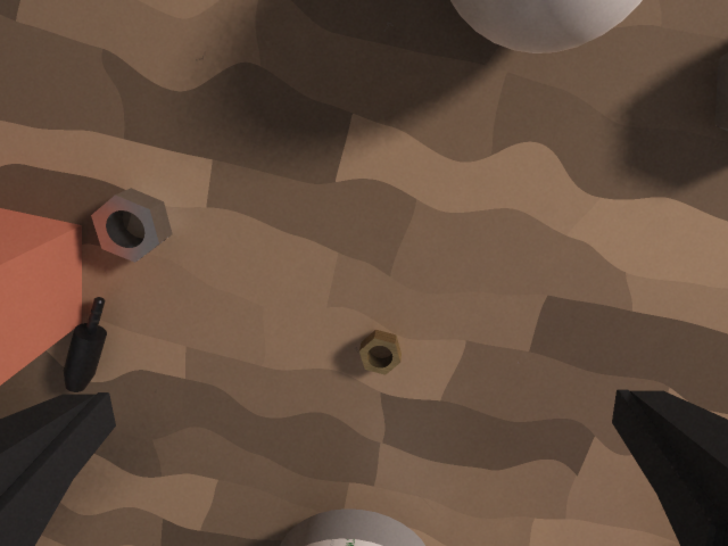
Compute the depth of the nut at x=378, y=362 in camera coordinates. ~19.5 cm.
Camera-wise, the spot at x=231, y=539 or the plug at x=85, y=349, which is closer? The plug at x=85, y=349.
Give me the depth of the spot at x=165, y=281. ~19.5 cm.
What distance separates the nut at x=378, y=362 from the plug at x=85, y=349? ~10.1 cm.
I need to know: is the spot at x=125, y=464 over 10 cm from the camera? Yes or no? Yes.
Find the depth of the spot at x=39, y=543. ~24.8 cm.
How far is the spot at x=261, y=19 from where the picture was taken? ~16.1 cm.
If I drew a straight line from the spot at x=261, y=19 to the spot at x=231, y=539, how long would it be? ~20.1 cm.
